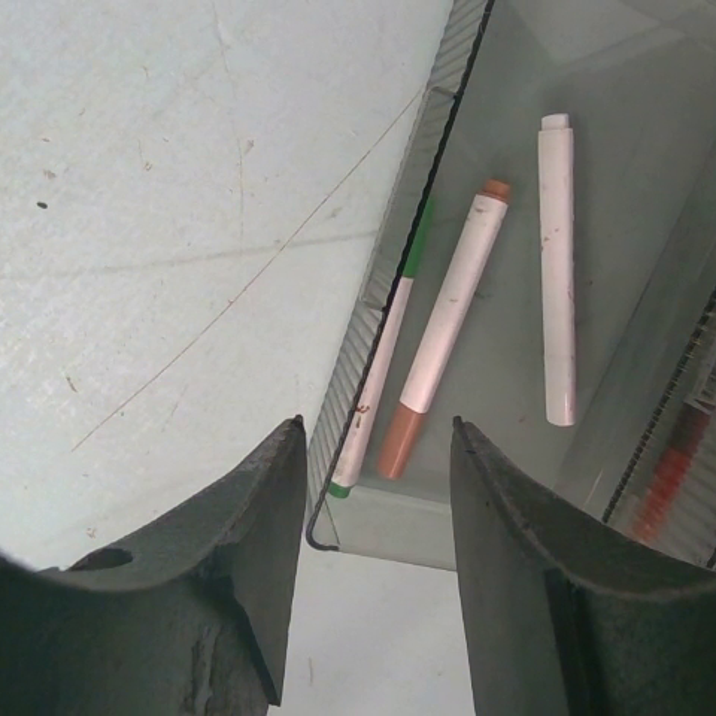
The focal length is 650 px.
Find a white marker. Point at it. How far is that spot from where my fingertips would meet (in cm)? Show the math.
Where the fingertips would meet: pixel (377, 431), depth ~ 14.9 cm
White marker: pixel (557, 130), depth ~ 23.6 cm
Ahead = object depth - fingertip depth = 23.6 - 14.9 = 8.7 cm
Right of the fingertips ~ 6.5 cm
Down from the fingertips ~ -10.1 cm
Straight-line distance = sqrt(ahead**2 + right**2 + down**2) = sqrt(8.7**2 + 6.5**2 + (-10.1)**2) = 14.8 cm
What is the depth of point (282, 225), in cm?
24.2
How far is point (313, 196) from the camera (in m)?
0.241
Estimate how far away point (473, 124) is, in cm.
24.5
